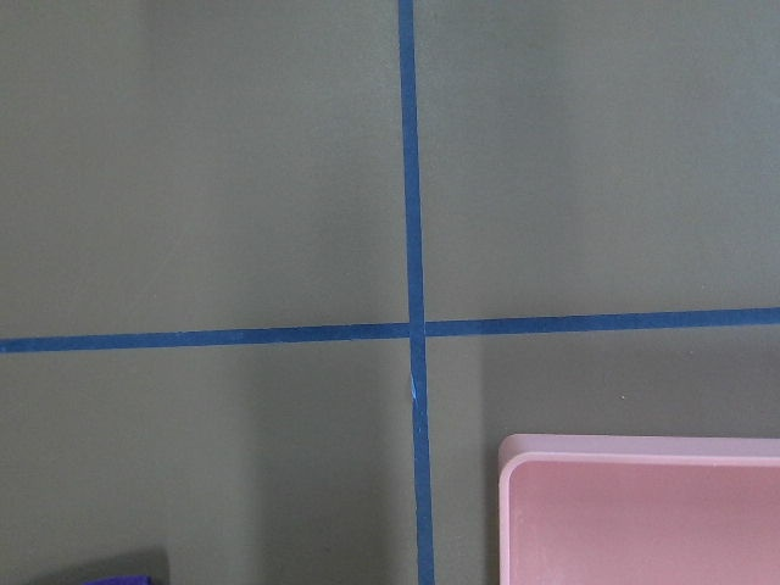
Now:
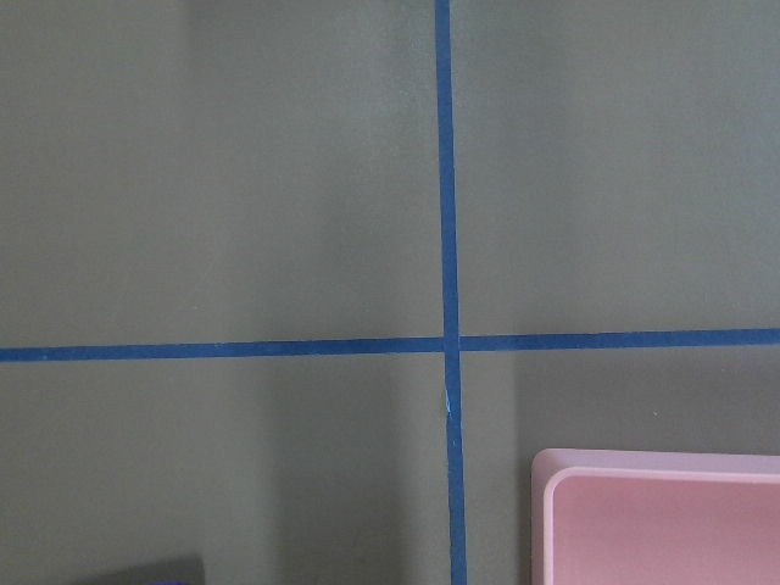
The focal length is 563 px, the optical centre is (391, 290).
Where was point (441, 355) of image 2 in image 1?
[407, 341]
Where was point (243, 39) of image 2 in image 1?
[200, 19]
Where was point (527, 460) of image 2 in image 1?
[493, 447]
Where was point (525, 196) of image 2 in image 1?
[491, 178]
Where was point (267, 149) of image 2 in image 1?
[227, 132]
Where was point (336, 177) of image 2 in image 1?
[298, 160]
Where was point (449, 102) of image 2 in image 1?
[412, 82]
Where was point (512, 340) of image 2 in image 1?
[478, 325]
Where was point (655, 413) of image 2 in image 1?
[623, 397]
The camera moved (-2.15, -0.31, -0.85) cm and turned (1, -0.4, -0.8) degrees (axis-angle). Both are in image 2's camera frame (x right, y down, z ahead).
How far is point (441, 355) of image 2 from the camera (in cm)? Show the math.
Same point in image 1: (407, 341)
Lens distortion: small
Corrected for the turn = (407, 341) rotated by (-1, 0.4, 0.8) degrees = (410, 351)
Shift in x = 410 − 441 = -31 px
Pixels from centre = 410 − 391 = 19 px
Depth = (focal length × move right − pixels from centre × move ahead) ÷ shift = (563 × (-2.15) − 19 × (-0.85)) ÷ (-31) = (-1210.45 − (-16.15)) ÷ (-31) = -1194.3 ÷ (-31) = 38.5 cm
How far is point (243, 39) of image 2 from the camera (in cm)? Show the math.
Same point in image 1: (200, 19)
Lens distortion: small
Corrected for the turn = (200, 19) rotated by (-1, 0.4, 0.8) degrees = (210, 29)
Shift in x = 210 − 243 = -33 px
Pixels from centre = 210 − 391 = -181 px
Depth = (focal length × move right − pixels from centre × move ahead) ÷ shift = (563 × (-2.15) − (-181) × (-0.85)) ÷ (-33) = (-1210.45 − 153.85) ÷ (-33) = -1364.3 ÷ (-33) = 41.3 cm
